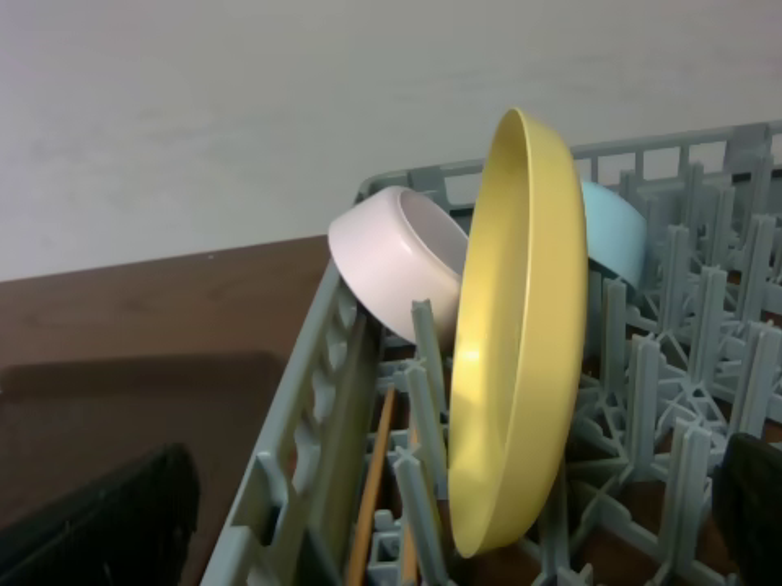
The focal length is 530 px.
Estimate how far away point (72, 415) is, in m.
0.395
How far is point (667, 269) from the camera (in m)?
0.345
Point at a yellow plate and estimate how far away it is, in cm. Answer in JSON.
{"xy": [538, 352], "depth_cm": 14.5}
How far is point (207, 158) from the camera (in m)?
0.572
